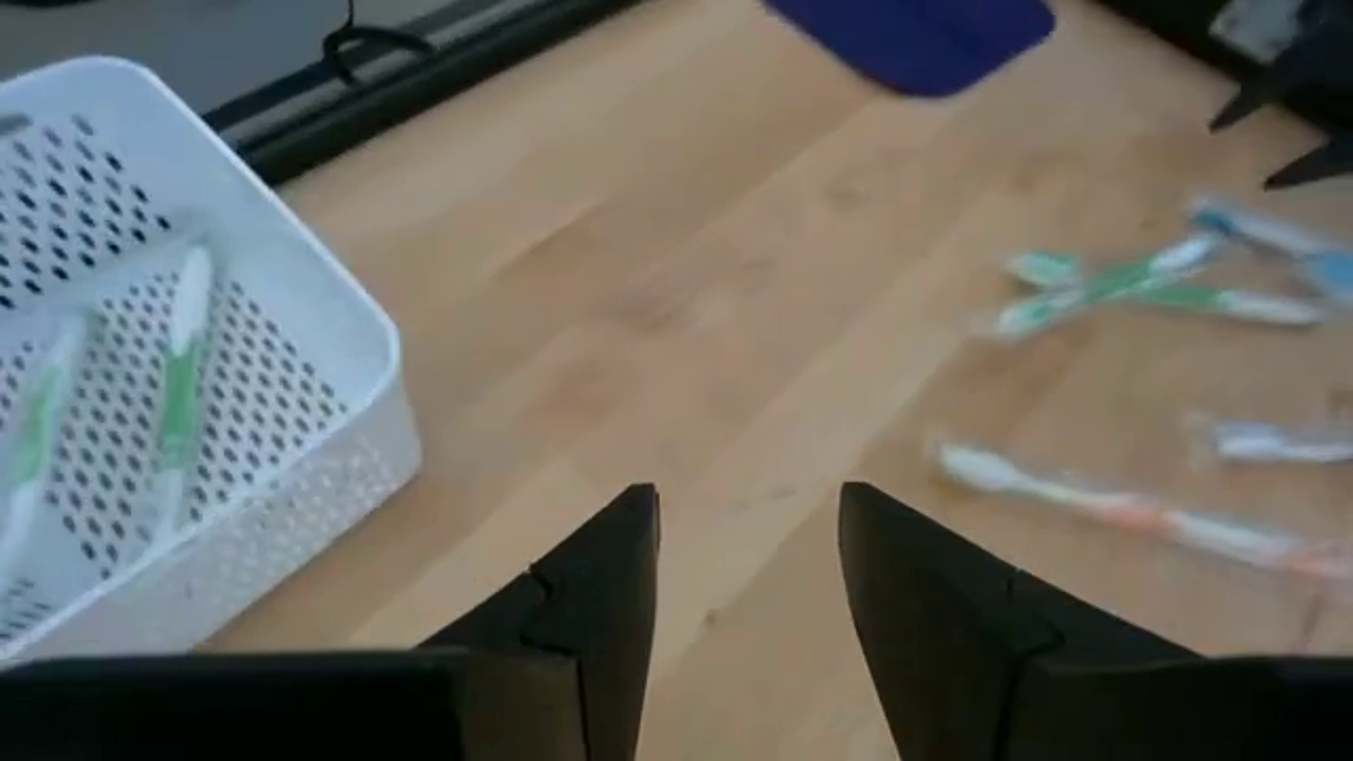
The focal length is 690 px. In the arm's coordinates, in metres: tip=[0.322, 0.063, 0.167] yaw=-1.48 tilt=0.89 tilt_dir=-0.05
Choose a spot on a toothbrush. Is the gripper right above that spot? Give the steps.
Toothbrush: pixel (1271, 550)
Spot straight below the gripper: (634, 666)
Offset right in the image: about 0.290 m
Offset up in the image: about 0.052 m
Image right, in the arm's axes = (cos(yaw), sin(yaw)) = (cos(-1.48), sin(-1.48)) = (0.091, -0.996)
Image up, in the arm's axes = (-sin(yaw), cos(yaw)) = (0.996, 0.091)
Move = offset right * image right + offset up * image up = 0.290 * (0.091, -0.996) + 0.052 * (0.996, 0.091) = (0.078, -0.284) m
Target = tip + move = (0.322, 0.063) + (0.078, -0.284) = (0.400, -0.221) m
Distance to move = sqrt(0.078^2 + (-0.284)^2) = 0.295 m
Lined up (within 0.02 m)? 0.295 >= 0.02, so no
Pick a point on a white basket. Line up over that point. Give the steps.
White basket: pixel (115, 161)
Spot straight below the gripper: (634, 666)
Offset right in the image: about -0.226 m
Offset up in the image: about 0.184 m
Image right, in the arm's axes = (cos(yaw), sin(yaw)) = (cos(-1.48), sin(-1.48)) = (0.091, -0.996)
Image up, in the arm's axes = (-sin(yaw), cos(yaw)) = (0.996, 0.091)
Move = offset right * image right + offset up * image up = -0.226 * (0.091, -0.996) + 0.184 * (0.996, 0.091) = (0.163, 0.242) m
Target = tip + move = (0.322, 0.063) + (0.163, 0.242) = (0.485, 0.305) m
Distance to move = sqrt(0.163^2 + 0.242^2) = 0.292 m
Lined up to begin with (within 0.02 m)? 0.292 >= 0.02, so no
